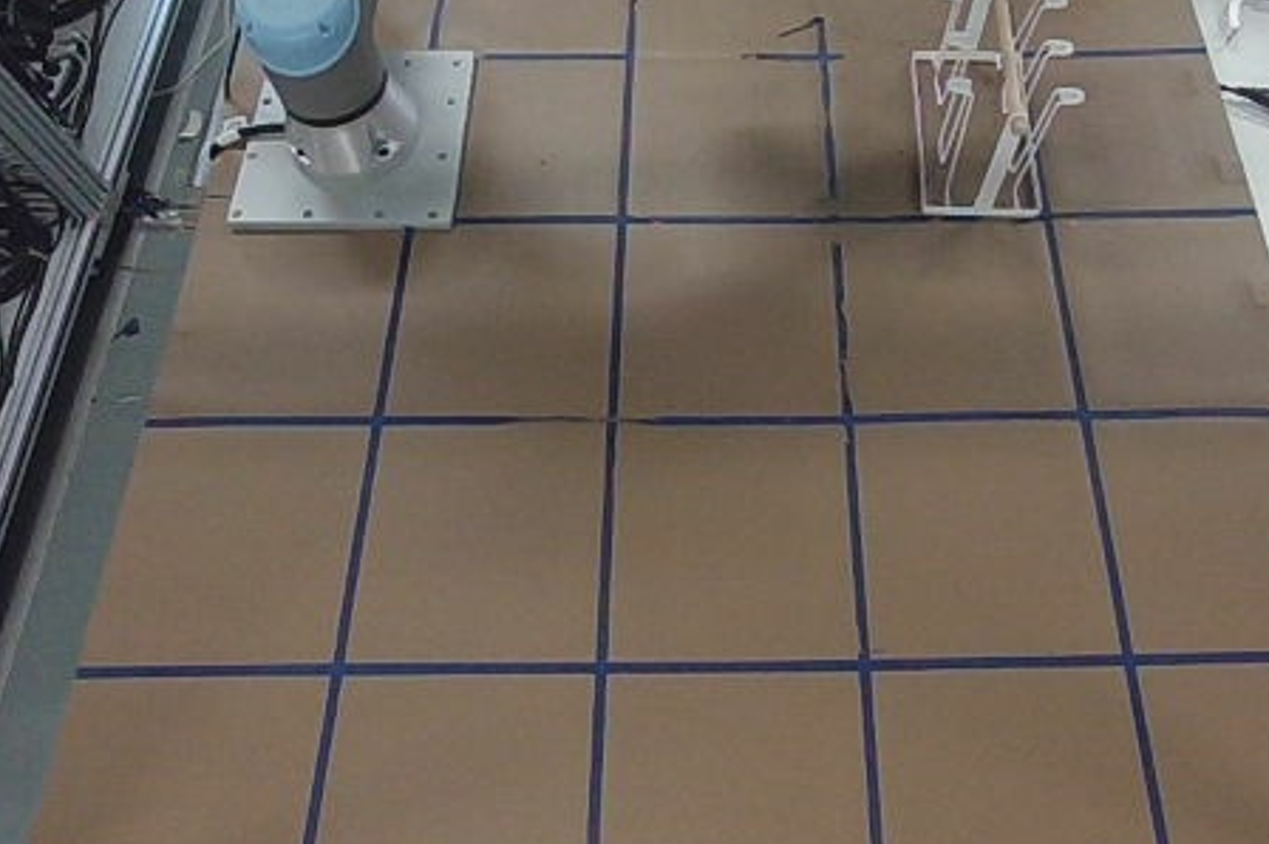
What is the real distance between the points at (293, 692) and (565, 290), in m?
0.462
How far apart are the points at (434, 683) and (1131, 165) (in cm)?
92.5
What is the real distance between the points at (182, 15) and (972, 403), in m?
1.980
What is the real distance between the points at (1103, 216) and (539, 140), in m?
0.654
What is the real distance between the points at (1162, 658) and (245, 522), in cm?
86.7
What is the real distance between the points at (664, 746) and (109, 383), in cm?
152.8
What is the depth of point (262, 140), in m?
1.220
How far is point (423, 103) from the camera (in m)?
1.236
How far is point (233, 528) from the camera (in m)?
1.008
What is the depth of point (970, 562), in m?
0.987
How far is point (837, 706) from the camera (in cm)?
92.8
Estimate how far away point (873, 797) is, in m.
0.890
